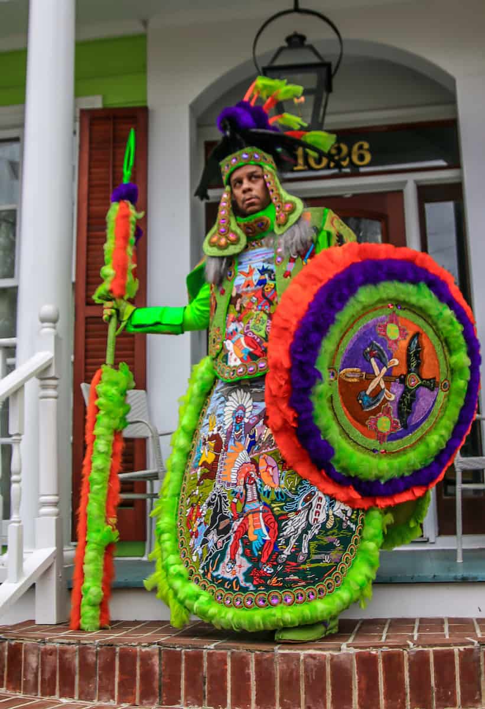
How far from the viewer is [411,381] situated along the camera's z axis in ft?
8.26

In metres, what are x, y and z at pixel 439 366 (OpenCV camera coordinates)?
(0.67, 0.04, 2.56)

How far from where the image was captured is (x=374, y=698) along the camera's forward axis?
7.38 feet

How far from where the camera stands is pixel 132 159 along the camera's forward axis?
3.01 meters

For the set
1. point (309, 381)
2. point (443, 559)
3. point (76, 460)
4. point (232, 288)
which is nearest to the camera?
point (309, 381)

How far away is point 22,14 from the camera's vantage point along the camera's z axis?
15.6 feet

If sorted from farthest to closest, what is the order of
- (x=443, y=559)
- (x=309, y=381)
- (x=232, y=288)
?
(x=443, y=559), (x=232, y=288), (x=309, y=381)

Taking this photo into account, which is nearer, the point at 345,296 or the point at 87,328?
the point at 345,296

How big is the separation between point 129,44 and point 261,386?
3083 mm

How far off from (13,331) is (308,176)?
2.18m

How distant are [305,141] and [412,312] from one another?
875 mm

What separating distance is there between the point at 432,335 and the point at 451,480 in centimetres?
202

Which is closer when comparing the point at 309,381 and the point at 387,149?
the point at 309,381

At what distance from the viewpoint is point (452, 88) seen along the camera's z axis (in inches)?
175

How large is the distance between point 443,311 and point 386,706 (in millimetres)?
1266

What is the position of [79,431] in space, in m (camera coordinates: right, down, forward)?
(-0.94, 0.44, 4.32)

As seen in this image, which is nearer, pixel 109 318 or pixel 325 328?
pixel 325 328

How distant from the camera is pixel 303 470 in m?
2.44

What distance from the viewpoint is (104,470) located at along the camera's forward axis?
9.23 feet

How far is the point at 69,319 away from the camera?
3.32m

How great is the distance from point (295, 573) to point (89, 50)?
3772 mm

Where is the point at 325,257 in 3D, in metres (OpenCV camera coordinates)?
(0.28, -0.32, 2.48)

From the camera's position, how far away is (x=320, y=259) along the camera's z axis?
8.14 feet
